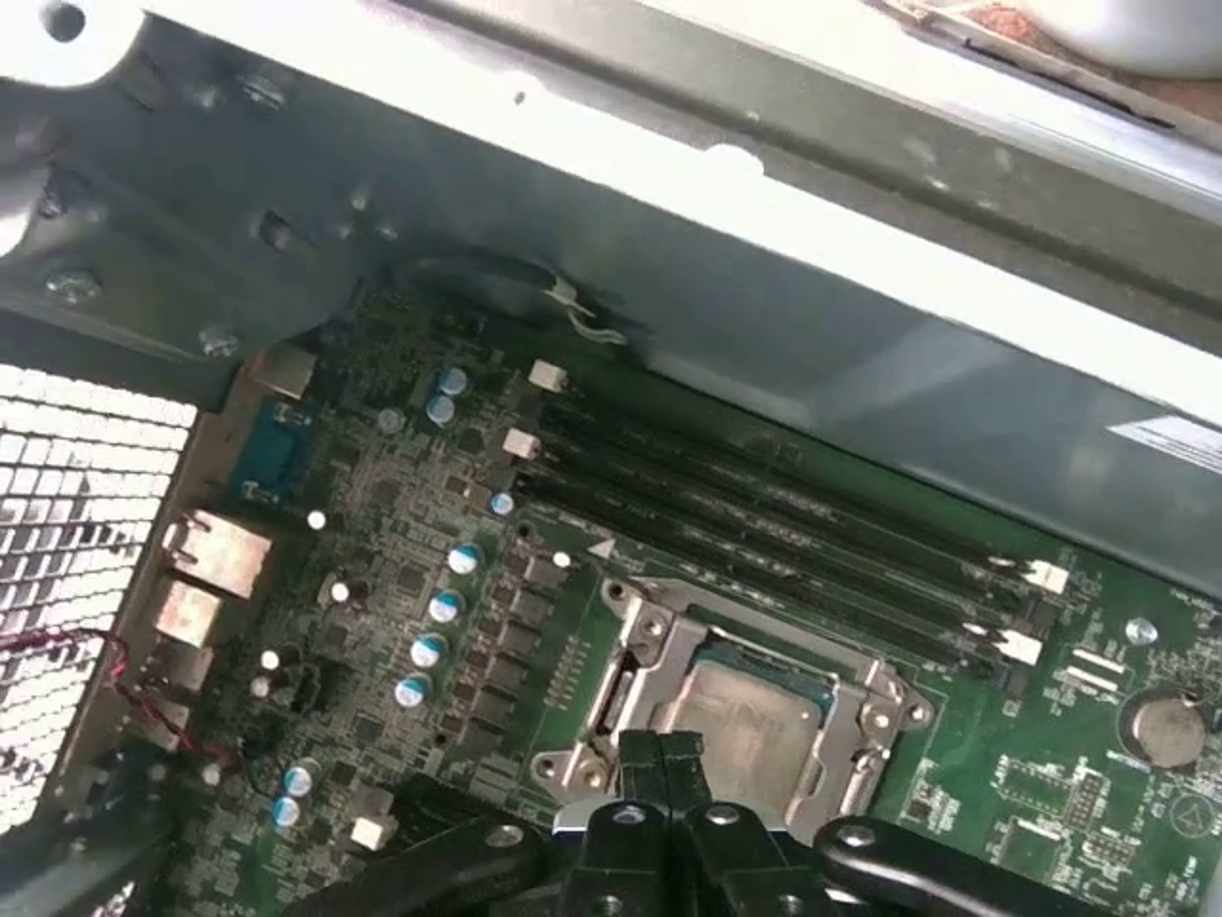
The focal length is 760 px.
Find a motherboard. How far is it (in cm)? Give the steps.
Pixel: (554, 553)
Edge pixels: (266, 601), (1209, 601)
Apparent size = 1209 - 266 = 943 px
Real size: about 27.8 cm
Depth = focal length * real size / apparent size = 760 * 27.8 / 943 = 22.4 cm
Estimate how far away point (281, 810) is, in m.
0.214
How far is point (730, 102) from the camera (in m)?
0.075
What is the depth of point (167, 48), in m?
0.099
